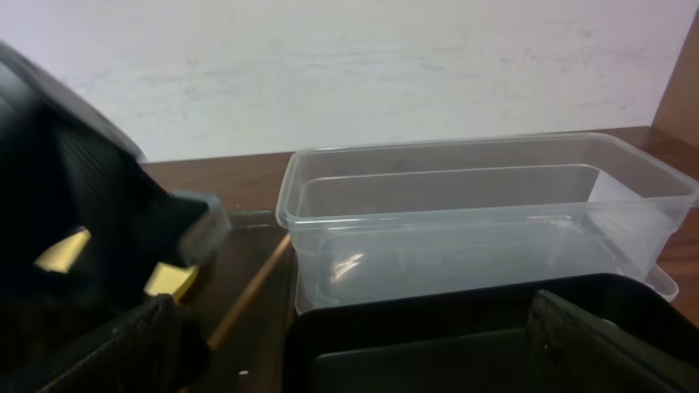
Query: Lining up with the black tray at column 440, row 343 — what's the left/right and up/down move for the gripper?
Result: Approximately 71 mm right and 144 mm down.
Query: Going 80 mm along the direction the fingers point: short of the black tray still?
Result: yes
